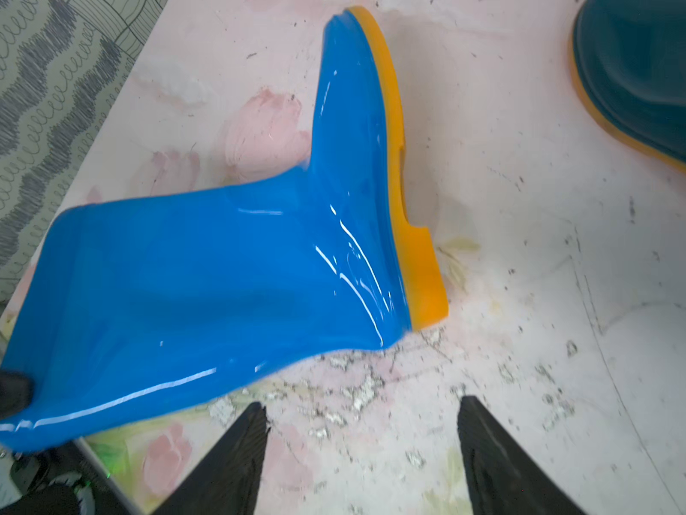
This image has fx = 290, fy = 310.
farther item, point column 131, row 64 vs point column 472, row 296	Point column 131, row 64
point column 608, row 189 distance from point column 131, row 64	61 centimetres
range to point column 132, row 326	19 centimetres
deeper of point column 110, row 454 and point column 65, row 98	Point column 65, row 98
